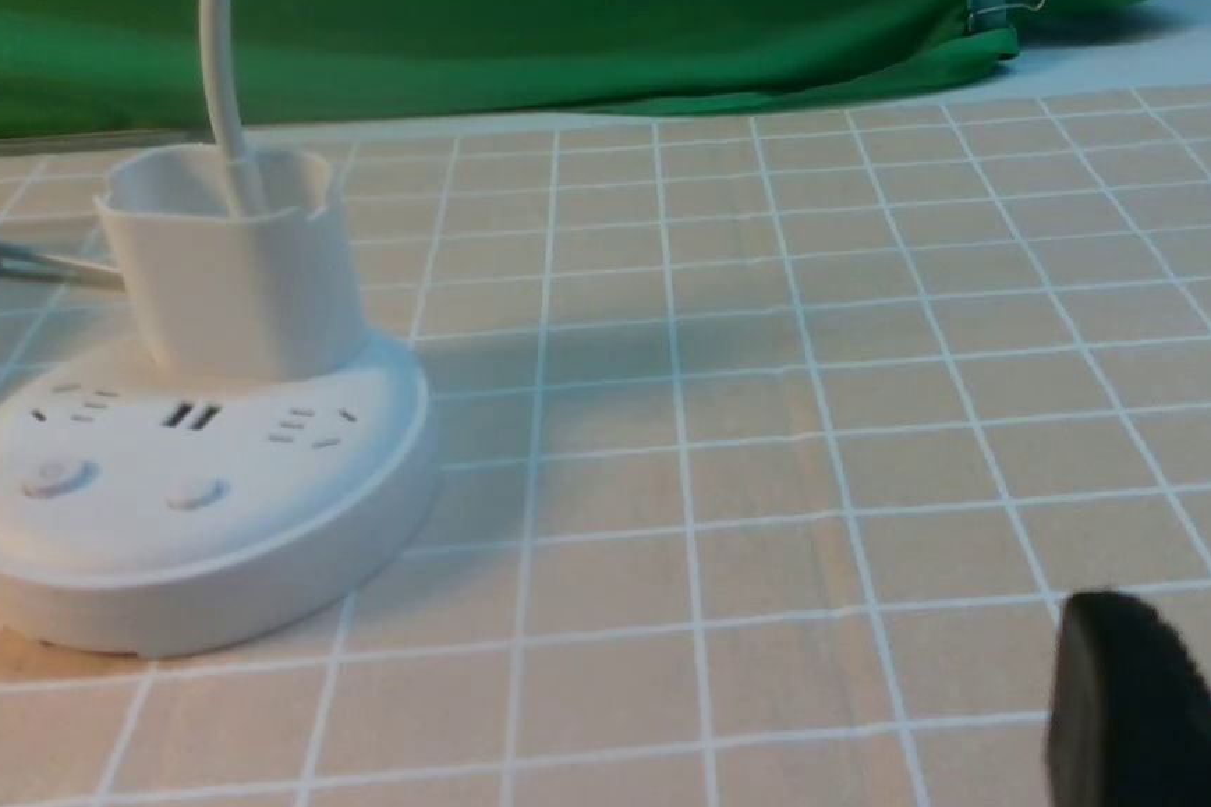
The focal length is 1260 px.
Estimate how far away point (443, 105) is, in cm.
64.1
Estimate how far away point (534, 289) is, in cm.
49.6
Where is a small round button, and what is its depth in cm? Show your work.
Pixel: (60, 473)
Endpoints: (22, 480), (90, 474)
Size in the image = sqrt((90 - 22)**2 + (480 - 474)**2) = 68 px
Actual size ~ 1.8 cm
Distance = focal length * actual size / size in the image = 1260 * 1.8 / 68 = 33.4 cm
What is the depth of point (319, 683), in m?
0.328
